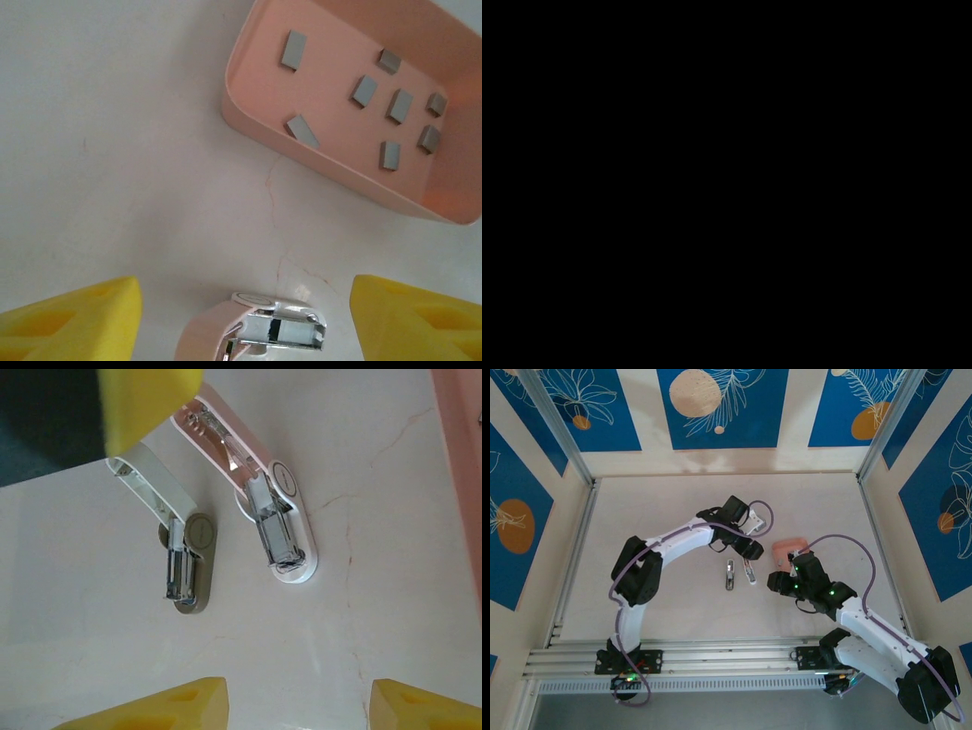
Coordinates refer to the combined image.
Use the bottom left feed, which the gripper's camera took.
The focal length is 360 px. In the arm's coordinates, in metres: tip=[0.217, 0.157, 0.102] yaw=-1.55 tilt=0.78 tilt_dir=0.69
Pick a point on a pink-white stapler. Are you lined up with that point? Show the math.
Pink-white stapler: pixel (278, 528)
Where the gripper would land, going straight down: (400, 656)
Error right in the image ≈ -0.059 m
Error up in the image ≈ 0.064 m
Image right, in the arm's axes = (cos(yaw), sin(yaw)) = (cos(-1.55), sin(-1.55)) = (0.021, -1.000)
Image up, in the arm's axes = (-sin(yaw), cos(yaw)) = (1.000, 0.021)
Move = error right × image right + error up × image up = -0.059 × (0.021, -1.000) + 0.064 × (1.000, 0.021) = (0.063, 0.060) m
Target = tip + move = (0.217, 0.157) + (0.063, 0.060) = (0.280, 0.217) m
Length of the move = √(0.063² + 0.060²) = 0.087 m
Lined up (within 0.02 m)? 0.087 ≥ 0.02, so no
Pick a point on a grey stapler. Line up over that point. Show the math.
Grey stapler: pixel (185, 560)
Where the gripper would land, going straight down: (400, 656)
Error right in the image ≈ -0.128 m
Error up in the image ≈ 0.051 m
Image right, in the arm's axes = (cos(yaw), sin(yaw)) = (cos(-1.55), sin(-1.55)) = (0.021, -1.000)
Image up, in the arm's axes = (-sin(yaw), cos(yaw)) = (1.000, 0.021)
Move = error right × image right + error up × image up = -0.128 × (0.021, -1.000) + 0.051 × (1.000, 0.021) = (0.048, 0.129) m
Target = tip + move = (0.217, 0.157) + (0.048, 0.129) = (0.265, 0.286) m
Length of the move = √(0.048² + 0.129²) = 0.138 m
Lined up before the move (within 0.02 m)? 0.138 ≥ 0.02, so no
